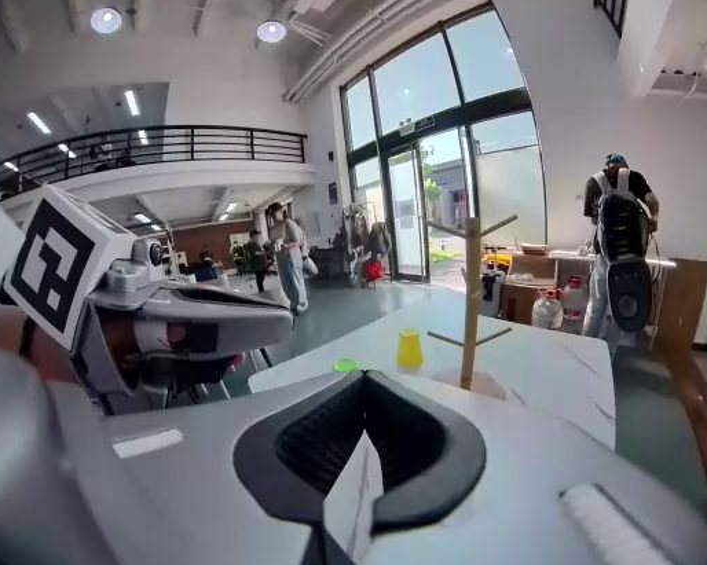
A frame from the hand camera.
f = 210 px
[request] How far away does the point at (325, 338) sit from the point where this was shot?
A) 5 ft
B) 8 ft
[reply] B)
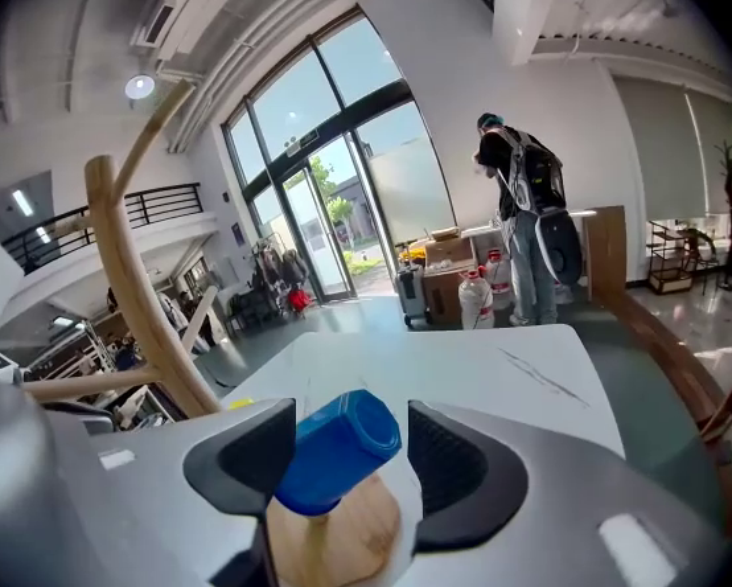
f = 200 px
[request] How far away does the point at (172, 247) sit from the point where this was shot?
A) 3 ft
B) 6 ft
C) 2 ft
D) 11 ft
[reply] D)
